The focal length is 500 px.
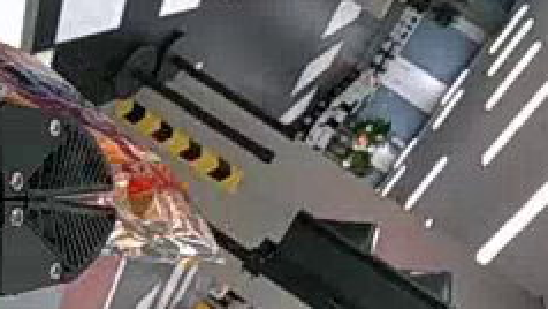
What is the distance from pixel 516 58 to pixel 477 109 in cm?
101.0

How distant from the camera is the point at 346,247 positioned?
5.857 feet

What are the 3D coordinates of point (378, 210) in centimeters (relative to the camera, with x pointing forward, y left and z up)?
(300.2, -63.3, -34.6)

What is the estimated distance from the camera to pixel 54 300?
11.930ft

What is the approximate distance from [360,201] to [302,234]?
1269 mm

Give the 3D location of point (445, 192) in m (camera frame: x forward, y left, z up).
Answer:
(7.074, -2.437, -0.551)

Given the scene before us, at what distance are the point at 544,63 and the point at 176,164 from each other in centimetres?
584.9

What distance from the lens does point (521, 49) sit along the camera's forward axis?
28.097 ft

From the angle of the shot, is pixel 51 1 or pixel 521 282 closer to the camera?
pixel 51 1

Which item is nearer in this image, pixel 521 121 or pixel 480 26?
pixel 521 121

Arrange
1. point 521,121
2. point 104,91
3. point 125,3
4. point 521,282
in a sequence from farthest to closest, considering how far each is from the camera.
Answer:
point 521,121 → point 521,282 → point 104,91 → point 125,3

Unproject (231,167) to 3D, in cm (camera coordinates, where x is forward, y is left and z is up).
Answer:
(264.3, 22.4, -7.2)

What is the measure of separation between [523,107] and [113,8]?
549.0 cm

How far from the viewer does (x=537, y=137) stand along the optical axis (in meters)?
5.032

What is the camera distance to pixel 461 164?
7.307 meters

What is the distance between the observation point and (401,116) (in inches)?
555.19

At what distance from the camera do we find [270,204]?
260.1 centimetres

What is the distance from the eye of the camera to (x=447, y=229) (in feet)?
19.066

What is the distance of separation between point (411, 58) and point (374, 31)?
2.503 metres

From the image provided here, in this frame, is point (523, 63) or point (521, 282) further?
point (523, 63)

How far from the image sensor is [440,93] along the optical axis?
13621 millimetres

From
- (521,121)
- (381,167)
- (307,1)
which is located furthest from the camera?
(381,167)

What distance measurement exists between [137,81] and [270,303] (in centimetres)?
143.3
